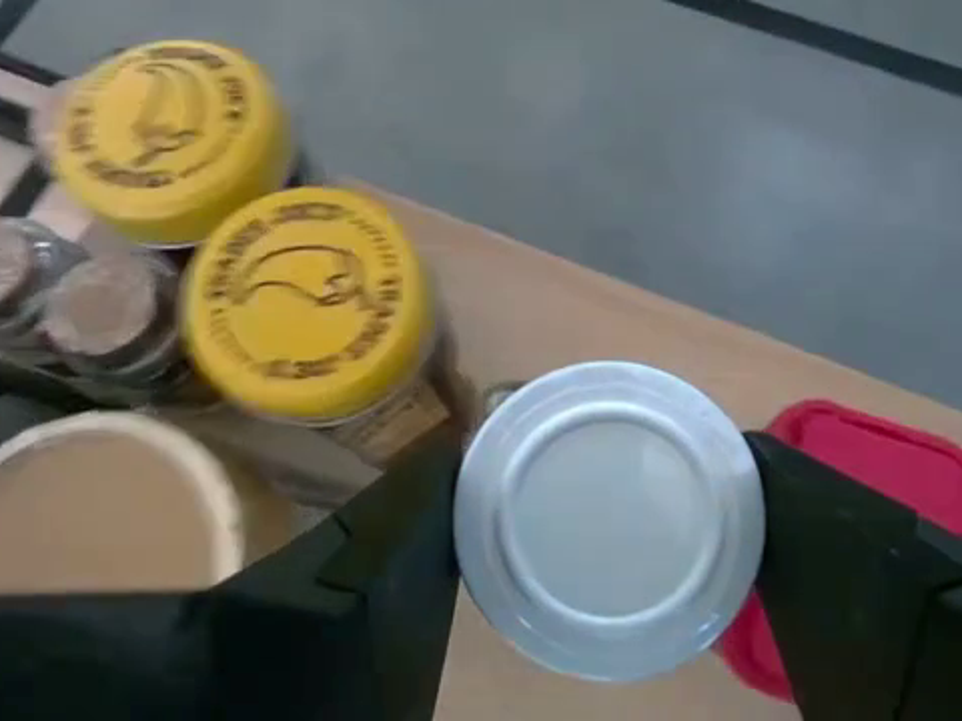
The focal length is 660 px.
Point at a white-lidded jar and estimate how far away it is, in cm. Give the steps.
Location: (608, 509)
Opposite edges: (609, 361), (609, 679)
Span in the image = 679 − 361 = 318 px
Physical span ≈ 4.6 cm
Depth = focal length × physical span / span in the image = 660 × 4.6 / 318 = 9.5 cm
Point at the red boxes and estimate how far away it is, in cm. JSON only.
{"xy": [892, 461], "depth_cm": 14.6}
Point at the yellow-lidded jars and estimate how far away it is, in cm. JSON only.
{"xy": [309, 301], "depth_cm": 13.0}
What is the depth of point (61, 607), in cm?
3.6
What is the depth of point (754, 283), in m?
1.197
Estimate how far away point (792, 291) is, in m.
1.190
